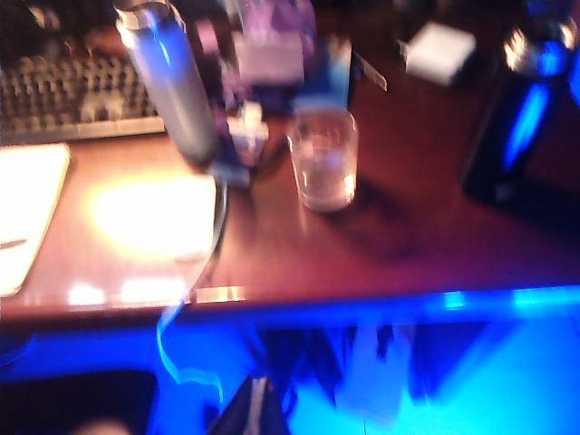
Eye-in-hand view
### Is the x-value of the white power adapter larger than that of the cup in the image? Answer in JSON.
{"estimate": "yes"}

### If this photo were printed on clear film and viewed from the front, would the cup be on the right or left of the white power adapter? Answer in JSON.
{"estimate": "left"}

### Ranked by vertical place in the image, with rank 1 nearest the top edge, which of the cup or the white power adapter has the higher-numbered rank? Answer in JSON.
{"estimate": "the cup"}

